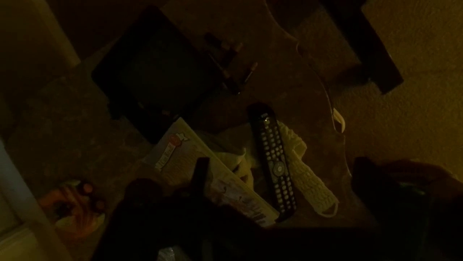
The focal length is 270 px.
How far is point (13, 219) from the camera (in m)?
0.609
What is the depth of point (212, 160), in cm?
42.1
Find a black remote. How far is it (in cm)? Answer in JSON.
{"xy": [261, 114], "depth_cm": 43.1}
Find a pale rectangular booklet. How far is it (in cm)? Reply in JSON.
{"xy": [181, 147], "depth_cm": 44.2}
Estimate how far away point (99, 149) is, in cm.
55.6
